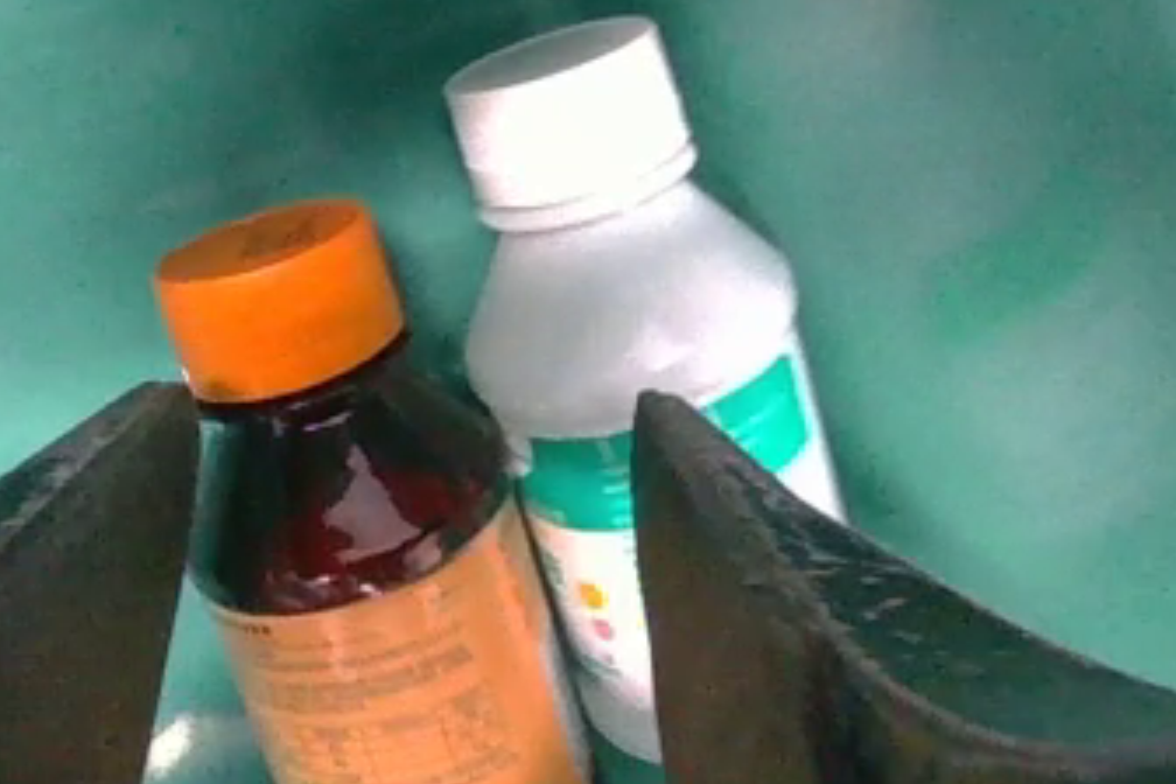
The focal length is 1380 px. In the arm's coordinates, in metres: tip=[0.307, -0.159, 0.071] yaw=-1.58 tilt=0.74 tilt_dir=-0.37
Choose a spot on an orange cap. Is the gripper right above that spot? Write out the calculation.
Orange cap: pixel (278, 302)
Spot straight below the gripper: (414, 369)
Error right in the picture ≈ -0.017 m
Error up in the picture ≈ 0.011 m
Picture right, in the arm's axes = (cos(yaw), sin(yaw)) = (cos(-1.58), sin(-1.58)) = (-0.009, -1.000)
Picture up, in the arm's axes = (-sin(yaw), cos(yaw)) = (1.000, -0.009)
Move = error right × picture right + error up × picture up = -0.017 × (-0.009, -1.000) + 0.011 × (1.000, -0.009) = (0.011, 0.017) m
Target = tip + move = (0.307, -0.159) + (0.011, 0.017) = (0.318, -0.142) m
Distance to move = √(0.011² + 0.017²) = 0.02025 m
Lined up (within 0.02 m)? 0.02025 ≥ 0.02, so no
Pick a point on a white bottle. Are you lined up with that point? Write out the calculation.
White bottle: pixel (628, 285)
Spot straight below the gripper: (414, 369)
Error right in the picture ≈ 0.026 m
Error up in the picture ≈ 0.010 m
Picture right, in the arm's axes = (cos(yaw), sin(yaw)) = (cos(-1.58), sin(-1.58)) = (-0.009, -1.000)
Picture up, in the arm's axes = (-sin(yaw), cos(yaw)) = (1.000, -0.009)
Move = error right × picture right + error up × picture up = 0.026 × (-0.009, -1.000) + 0.010 × (1.000, -0.009) = (0.010, -0.026) m
Target = tip + move = (0.307, -0.159) + (0.010, -0.026) = (0.317, -0.185) m
Distance to move = √(0.010² + (-0.026)²) = 0.028 m
Lined up (within 0.02 m)? 0.028 ≥ 0.02, so no
